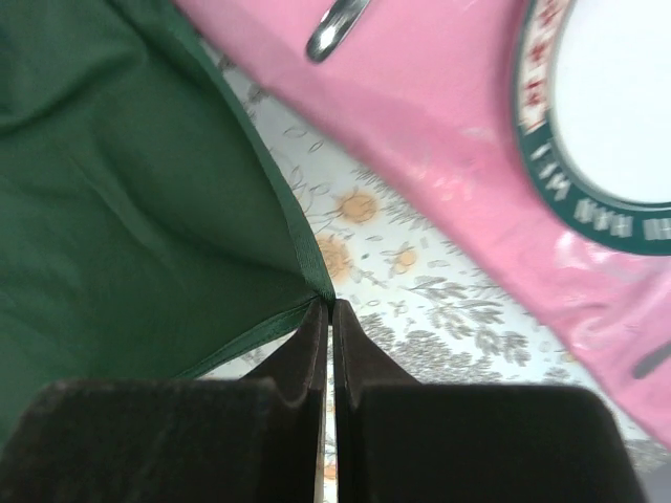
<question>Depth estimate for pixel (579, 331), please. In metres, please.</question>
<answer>0.268 metres</answer>
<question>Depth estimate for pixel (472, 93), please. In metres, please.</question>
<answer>0.214 metres</answer>
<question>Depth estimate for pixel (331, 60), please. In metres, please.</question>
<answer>0.208 metres</answer>
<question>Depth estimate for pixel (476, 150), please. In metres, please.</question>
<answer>0.222 metres</answer>
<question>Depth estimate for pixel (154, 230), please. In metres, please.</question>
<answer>0.207 metres</answer>
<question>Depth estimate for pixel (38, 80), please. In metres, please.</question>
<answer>0.184 metres</answer>
